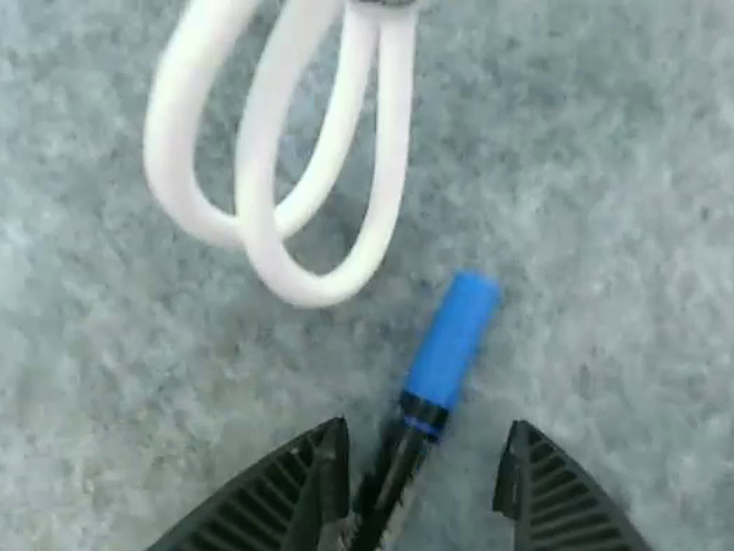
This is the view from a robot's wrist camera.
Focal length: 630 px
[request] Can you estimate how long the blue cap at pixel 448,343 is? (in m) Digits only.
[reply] 0.027
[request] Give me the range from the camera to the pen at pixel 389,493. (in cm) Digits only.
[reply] 12.1
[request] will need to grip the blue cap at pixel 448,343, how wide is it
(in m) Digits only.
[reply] 0.010
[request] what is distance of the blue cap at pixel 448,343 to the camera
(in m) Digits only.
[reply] 0.124
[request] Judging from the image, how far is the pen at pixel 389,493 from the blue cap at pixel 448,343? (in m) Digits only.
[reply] 0.031
